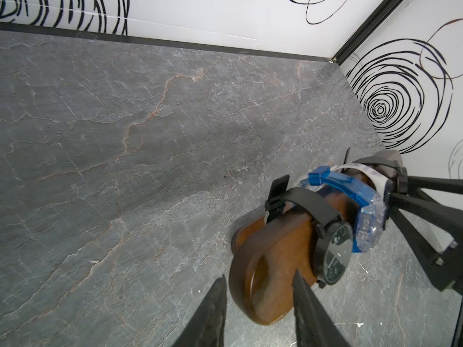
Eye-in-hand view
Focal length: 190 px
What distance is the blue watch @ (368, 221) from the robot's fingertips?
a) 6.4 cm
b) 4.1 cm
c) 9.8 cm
c
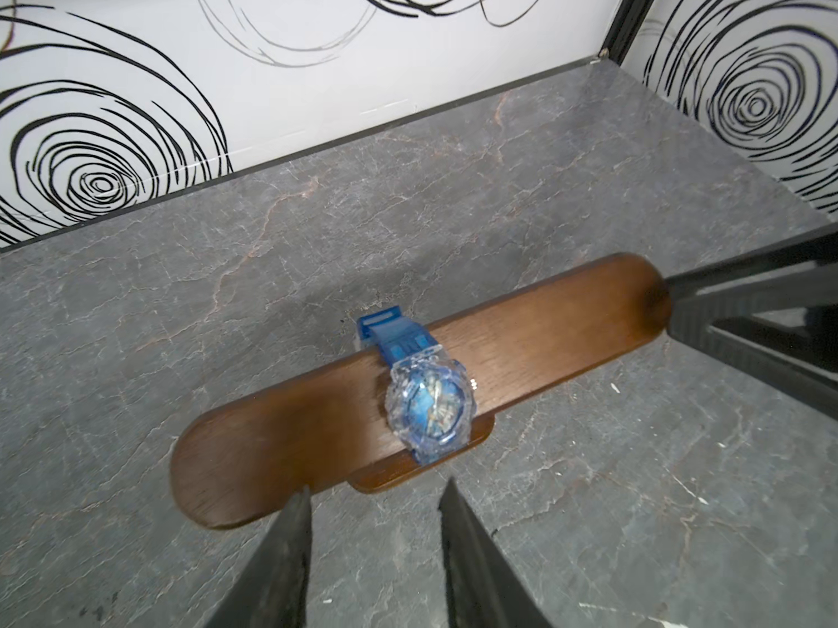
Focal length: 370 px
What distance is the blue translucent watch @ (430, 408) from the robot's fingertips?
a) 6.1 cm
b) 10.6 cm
a
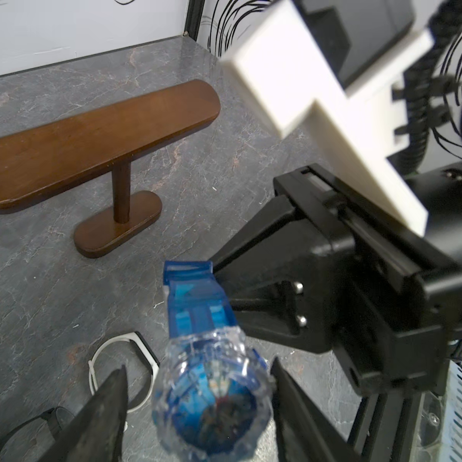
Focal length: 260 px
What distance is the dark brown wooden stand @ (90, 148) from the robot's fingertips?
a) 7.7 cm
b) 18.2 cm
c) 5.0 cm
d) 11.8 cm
b
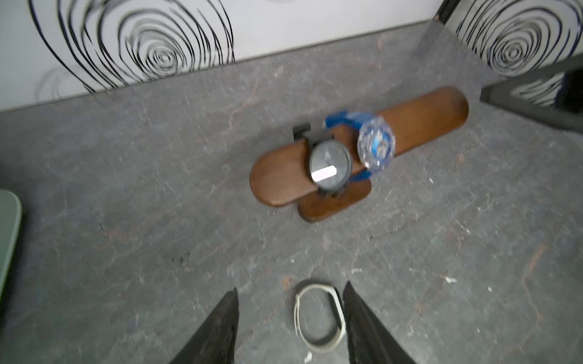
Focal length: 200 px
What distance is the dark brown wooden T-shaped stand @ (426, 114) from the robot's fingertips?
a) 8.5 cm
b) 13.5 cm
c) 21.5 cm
c
